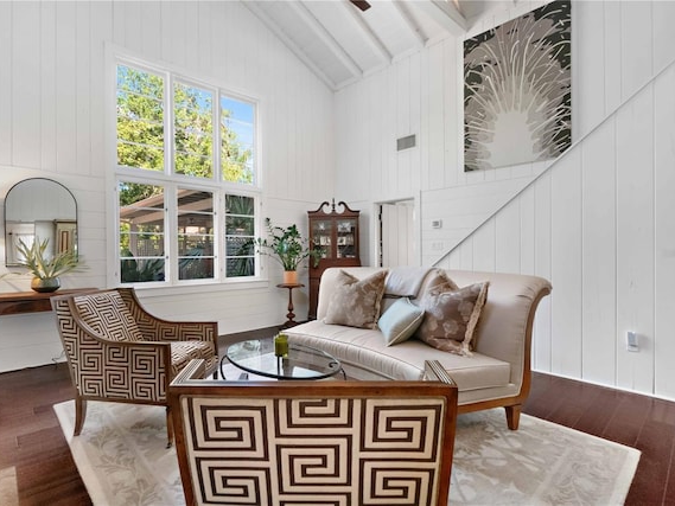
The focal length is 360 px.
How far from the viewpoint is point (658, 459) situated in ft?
6.98

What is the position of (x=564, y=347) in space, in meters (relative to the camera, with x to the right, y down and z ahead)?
(2.23, 0.94, 3.62)

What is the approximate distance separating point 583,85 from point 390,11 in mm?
2581

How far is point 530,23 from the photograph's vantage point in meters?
3.96

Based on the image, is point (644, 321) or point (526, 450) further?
point (644, 321)

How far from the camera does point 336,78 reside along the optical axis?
611cm

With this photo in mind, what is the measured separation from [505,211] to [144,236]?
4.26 meters

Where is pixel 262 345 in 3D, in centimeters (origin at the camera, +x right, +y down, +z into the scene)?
(-60, 74, 284)

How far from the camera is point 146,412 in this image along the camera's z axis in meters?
2.57

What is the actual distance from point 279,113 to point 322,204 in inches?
62.4

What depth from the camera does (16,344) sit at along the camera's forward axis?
3.45m

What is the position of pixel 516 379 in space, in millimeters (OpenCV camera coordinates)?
(1154, 821, 2368)

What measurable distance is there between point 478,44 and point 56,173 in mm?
5002

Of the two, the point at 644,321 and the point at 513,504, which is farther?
the point at 644,321

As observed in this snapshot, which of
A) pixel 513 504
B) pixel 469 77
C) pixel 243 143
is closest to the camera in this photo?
pixel 513 504

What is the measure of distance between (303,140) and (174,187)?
228 cm

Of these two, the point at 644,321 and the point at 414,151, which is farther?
the point at 414,151

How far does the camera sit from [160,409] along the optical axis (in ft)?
8.65

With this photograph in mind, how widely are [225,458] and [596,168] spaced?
3.93 meters

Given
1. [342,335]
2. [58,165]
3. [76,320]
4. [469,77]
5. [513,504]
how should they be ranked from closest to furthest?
[513,504] < [76,320] < [342,335] < [58,165] < [469,77]

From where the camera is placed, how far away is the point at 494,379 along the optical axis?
2.26 metres

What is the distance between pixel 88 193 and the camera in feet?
12.7

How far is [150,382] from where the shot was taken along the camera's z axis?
208cm
